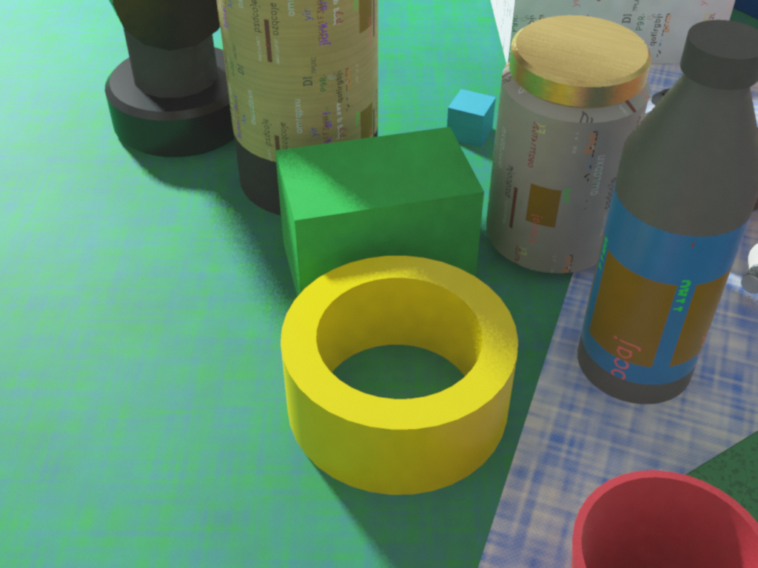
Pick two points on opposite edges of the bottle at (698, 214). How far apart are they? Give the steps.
Real size ≈ 5.6 cm
Endpoints: (612, 195), (746, 226)
Size in pixels = √((746 - 612)² + (226 - 195)²) = 138 px
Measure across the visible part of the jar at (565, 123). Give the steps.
Real size ≈ 13.7 cm
Endpoints: (529, 268), (592, 17)
Size in pixels = √((592 - 529)² + (268 - 17)²) = 259 px
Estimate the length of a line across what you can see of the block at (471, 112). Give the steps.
Real size ≈ 3.4 cm
Endpoints: (464, 142), (476, 93)
Size in pixels = √((476 - 464)² + (142 - 93)²) = 50 px
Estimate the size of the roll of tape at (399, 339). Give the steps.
Real size ≈ 11.7 cm
Endpoints: (399, 256), (399, 494)
Size in pixels = 494 - 256 = 238 px
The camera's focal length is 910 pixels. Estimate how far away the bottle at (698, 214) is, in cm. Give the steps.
Depth = focal length · real size / size in pixels = 910 · 5.6 / 138 = 36.9 cm
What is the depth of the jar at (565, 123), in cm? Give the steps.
Depth = focal length · real size / size in pixels = 910 · 13.7 / 259 = 48.1 cm
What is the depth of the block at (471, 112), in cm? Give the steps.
Depth = focal length · real size / size in pixels = 910 · 3.4 / 50 = 61.9 cm
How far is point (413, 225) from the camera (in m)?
0.469
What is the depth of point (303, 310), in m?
0.428
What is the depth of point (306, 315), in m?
0.426
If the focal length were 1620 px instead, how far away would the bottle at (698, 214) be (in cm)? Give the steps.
Depth = focal length · real size / size in pixels = 1620 · 5.6 / 138 = 65.7 cm
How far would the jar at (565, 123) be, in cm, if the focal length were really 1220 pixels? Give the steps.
Depth = focal length · real size / size in pixels = 1220 · 13.7 / 259 = 64.5 cm
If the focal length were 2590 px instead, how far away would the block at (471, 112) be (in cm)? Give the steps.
Depth = focal length · real size / size in pixels = 2590 · 3.4 / 50 = 176.1 cm
